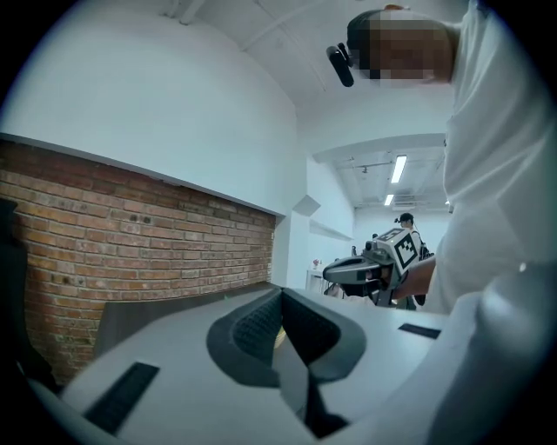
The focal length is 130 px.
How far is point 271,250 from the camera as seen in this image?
4.329ft

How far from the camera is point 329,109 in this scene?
1261mm

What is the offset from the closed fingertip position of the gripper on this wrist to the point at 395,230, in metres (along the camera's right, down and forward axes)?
(0.247, -0.038, 0.121)

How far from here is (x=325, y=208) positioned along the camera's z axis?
2.216m

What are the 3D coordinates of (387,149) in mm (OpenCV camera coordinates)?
(1125, -764, 1015)

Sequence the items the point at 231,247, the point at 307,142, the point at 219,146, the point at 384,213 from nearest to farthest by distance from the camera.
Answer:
1. the point at 219,146
2. the point at 231,247
3. the point at 307,142
4. the point at 384,213

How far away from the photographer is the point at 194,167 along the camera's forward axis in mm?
613

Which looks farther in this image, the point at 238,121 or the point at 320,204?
the point at 320,204

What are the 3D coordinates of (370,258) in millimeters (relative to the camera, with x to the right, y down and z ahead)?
(192, 73, 237)

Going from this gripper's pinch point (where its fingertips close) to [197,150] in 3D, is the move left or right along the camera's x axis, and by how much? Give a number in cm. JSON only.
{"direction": "left", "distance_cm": 46.0}

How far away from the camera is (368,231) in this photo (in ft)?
16.407

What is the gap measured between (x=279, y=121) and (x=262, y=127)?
1.238 feet

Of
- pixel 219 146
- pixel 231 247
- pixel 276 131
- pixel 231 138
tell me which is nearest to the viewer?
pixel 219 146

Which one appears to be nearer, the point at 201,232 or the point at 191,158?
the point at 191,158

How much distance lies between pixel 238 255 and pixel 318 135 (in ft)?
5.072

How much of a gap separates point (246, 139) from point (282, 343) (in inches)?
49.20

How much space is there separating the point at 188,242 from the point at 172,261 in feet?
0.485

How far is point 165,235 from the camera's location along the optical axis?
1.987 feet

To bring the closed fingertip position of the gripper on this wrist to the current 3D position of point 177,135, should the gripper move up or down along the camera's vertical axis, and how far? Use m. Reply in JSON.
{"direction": "up", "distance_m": 0.524}

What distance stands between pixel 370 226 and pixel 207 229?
6.062 m

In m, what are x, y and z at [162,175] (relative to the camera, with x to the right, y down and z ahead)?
(-0.572, -0.241, 0.502)

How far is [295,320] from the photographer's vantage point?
8.6cm

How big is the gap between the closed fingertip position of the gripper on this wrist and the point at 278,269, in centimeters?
122.4

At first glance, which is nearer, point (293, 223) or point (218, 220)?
point (218, 220)

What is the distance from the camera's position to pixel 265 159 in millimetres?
1057

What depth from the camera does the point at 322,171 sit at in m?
2.250

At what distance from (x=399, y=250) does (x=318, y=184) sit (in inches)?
54.14
